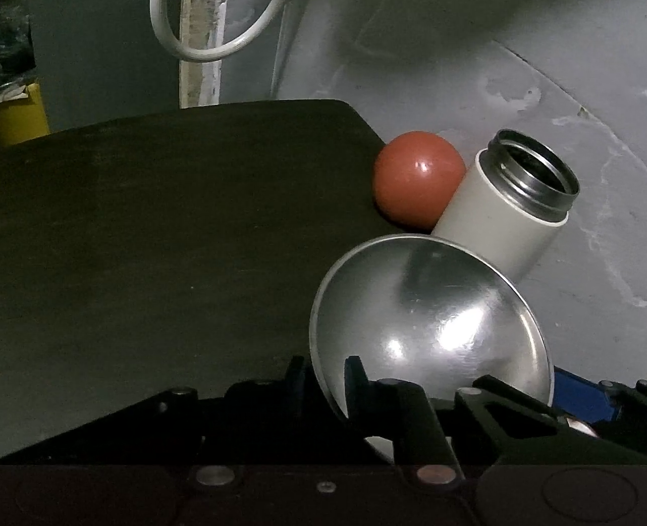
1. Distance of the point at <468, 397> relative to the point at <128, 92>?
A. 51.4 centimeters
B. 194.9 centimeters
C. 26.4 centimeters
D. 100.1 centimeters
D
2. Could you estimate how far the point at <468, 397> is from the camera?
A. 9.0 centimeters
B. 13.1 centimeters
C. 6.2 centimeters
A
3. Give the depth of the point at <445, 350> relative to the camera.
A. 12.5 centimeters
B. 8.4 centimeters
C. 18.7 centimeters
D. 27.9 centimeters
C
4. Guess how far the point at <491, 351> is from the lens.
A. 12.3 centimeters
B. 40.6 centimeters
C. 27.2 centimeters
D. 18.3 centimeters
D
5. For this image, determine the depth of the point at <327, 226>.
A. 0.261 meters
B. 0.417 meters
A
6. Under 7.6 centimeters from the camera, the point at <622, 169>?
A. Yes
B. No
B
